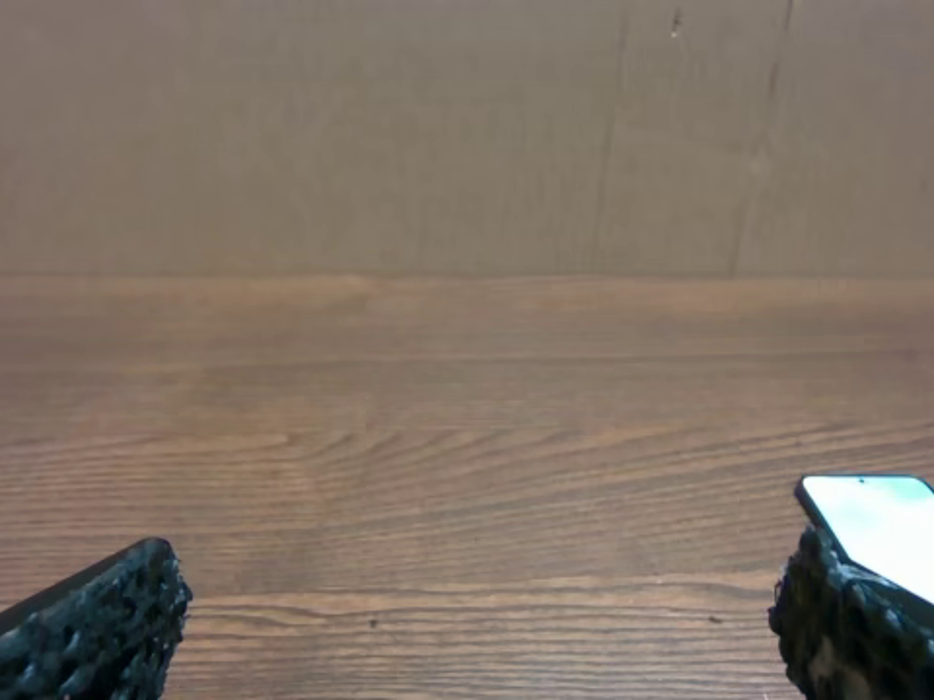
1. Do you know how far the fingertips are from the phone seen at (899,533) in centimetres?
32.5 cm
